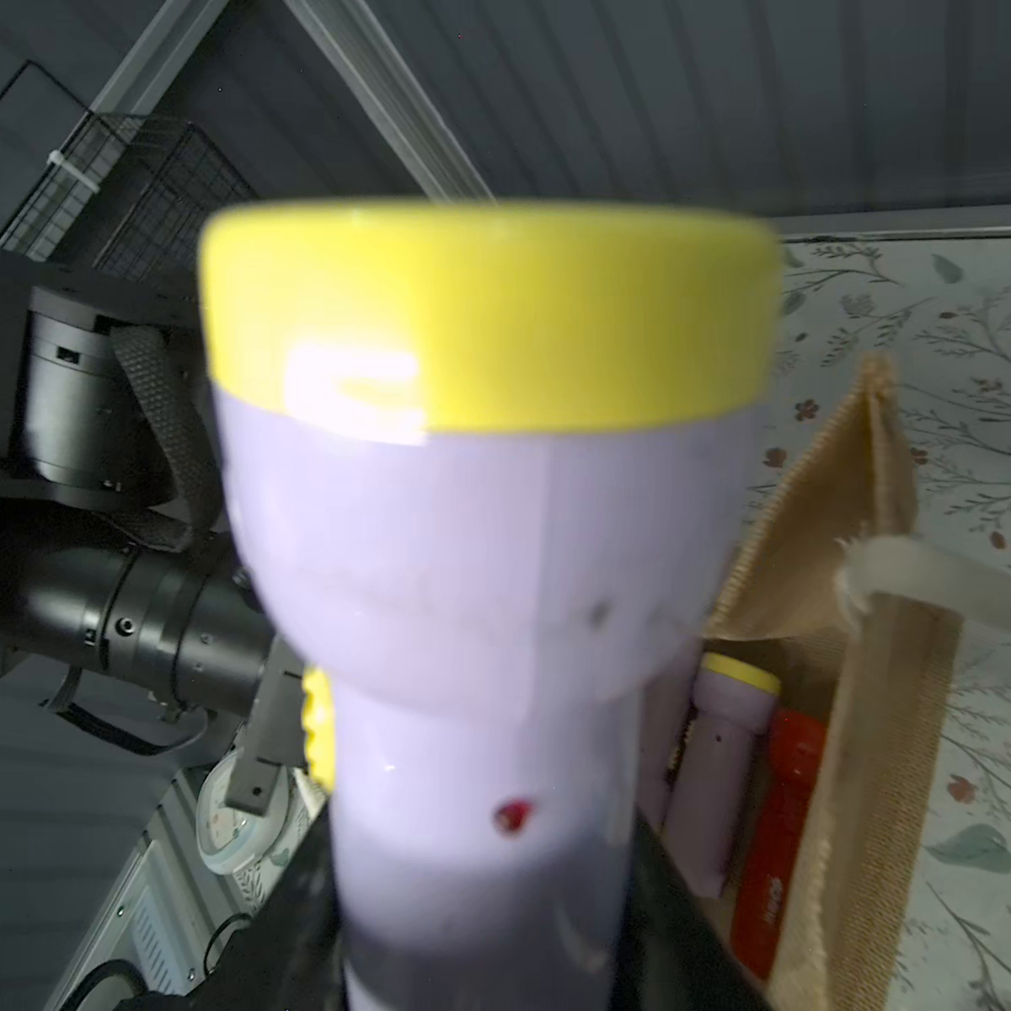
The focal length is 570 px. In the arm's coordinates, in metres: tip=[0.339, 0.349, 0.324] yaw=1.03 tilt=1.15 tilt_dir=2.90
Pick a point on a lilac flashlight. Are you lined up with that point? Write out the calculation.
Lilac flashlight: at (720, 769)
Going straight down, the gripper lands at: (798, 883)
Error right in the picture ≈ -0.024 m
Error up in the picture ≈ 0.051 m
Picture right, in the arm's axes = (cos(yaw), sin(yaw)) = (cos(1.03), sin(1.03)) = (0.515, 0.857)
Picture up, in the arm's axes = (-sin(yaw), cos(yaw)) = (-0.857, 0.515)
Move = error right × picture right + error up × picture up = -0.024 × (0.515, 0.857) + 0.051 × (-0.857, 0.515) = (-0.056, 0.006) m
Goal = tip + move = (0.339, 0.349) + (-0.056, 0.006) = (0.283, 0.355) m
Distance to move = √((-0.056)² + 0.006²) = 0.056 m
Lined up (within 0.02 m)? 0.056 ≥ 0.02, so no
